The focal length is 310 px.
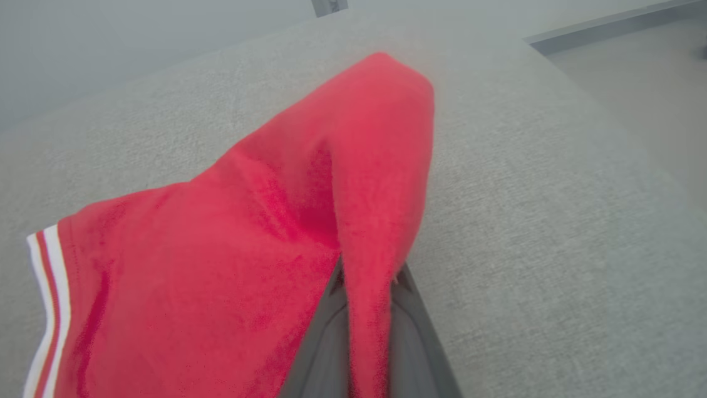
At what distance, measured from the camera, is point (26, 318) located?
0.17 metres

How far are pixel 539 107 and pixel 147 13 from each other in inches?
26.16

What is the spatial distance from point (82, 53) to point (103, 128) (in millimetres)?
466

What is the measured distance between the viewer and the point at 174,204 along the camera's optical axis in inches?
7.19

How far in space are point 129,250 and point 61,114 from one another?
0.780ft

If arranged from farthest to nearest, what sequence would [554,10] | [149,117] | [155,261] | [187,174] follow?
[554,10] > [149,117] > [187,174] > [155,261]

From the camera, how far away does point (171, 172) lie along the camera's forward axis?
0.22 meters

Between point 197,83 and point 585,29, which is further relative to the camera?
point 585,29

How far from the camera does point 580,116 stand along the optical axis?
17.8cm

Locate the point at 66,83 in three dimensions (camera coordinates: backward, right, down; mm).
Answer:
(-601, -563, -226)

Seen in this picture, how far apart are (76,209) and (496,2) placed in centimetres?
78.9

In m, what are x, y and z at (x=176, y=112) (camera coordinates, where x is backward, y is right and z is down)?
(-0.263, -0.149, -0.073)

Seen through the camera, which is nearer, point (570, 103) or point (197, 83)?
point (570, 103)

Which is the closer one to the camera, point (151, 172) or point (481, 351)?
point (481, 351)

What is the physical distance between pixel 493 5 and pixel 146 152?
723mm

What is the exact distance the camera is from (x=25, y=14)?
19.64 inches

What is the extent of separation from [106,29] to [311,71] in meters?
0.54

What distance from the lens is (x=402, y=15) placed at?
0.29 meters

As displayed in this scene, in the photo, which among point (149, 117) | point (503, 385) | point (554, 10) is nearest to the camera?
point (503, 385)

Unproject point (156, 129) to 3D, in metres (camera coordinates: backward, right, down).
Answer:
(-0.253, -0.159, -0.056)

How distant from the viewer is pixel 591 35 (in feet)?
2.41

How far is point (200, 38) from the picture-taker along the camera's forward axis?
23.63 inches

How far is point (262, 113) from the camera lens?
24.2 cm
